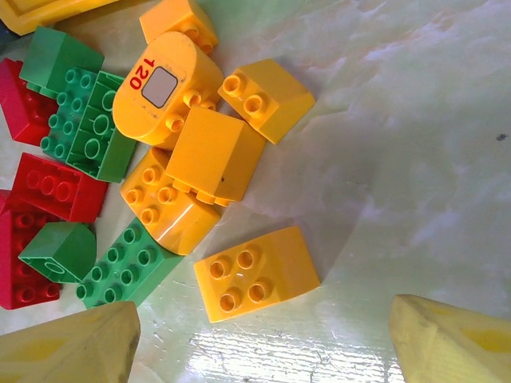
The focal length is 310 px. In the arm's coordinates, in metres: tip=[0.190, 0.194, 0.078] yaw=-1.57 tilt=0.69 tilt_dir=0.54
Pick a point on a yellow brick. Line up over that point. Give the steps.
Yellow brick: at (267, 270)
Spot straight below the gripper: (311, 284)
Gap right in the image ~ -0.018 m
Gap up in the image ~ 0.007 m
Image right, in the arm's axes = (cos(yaw), sin(yaw)) = (cos(-1.57), sin(-1.57)) = (0.001, -1.000)
Image up, in the arm's axes = (-sin(yaw), cos(yaw)) = (1.000, 0.001)
Move = gap right * image right + gap up * image up = -0.018 * (0.001, -1.000) + 0.007 * (1.000, 0.001) = (0.007, 0.018) m
Goal = tip + move = (0.190, 0.194) + (0.007, 0.018) = (0.197, 0.212) m
Distance to move = sqrt(0.007**2 + 0.018**2) = 0.019 m
Lined up before the move (within 0.02 m)? 0.019 < 0.02, so yes
